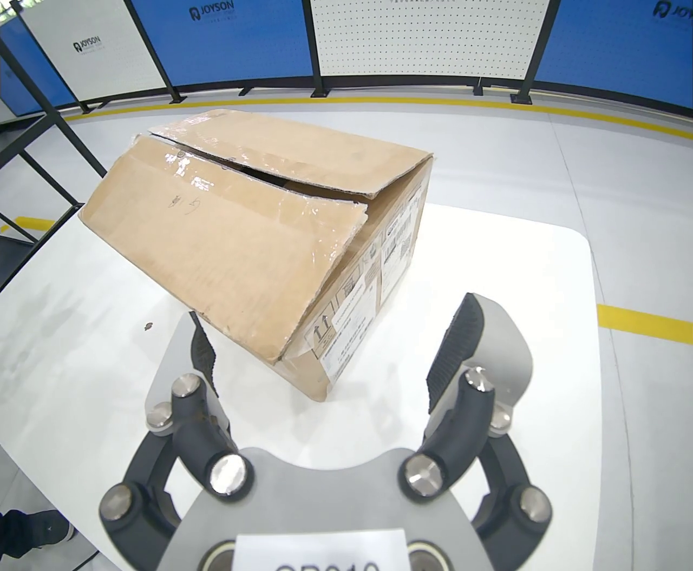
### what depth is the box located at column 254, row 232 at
Around 19.8 cm.

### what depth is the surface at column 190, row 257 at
Around 20.6 cm.

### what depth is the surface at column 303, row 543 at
Around 4.6 cm.

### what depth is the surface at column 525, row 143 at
Around 132.4 cm.

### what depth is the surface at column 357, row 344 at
Around 31.0 cm.

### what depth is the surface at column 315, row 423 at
Around 28.3 cm.

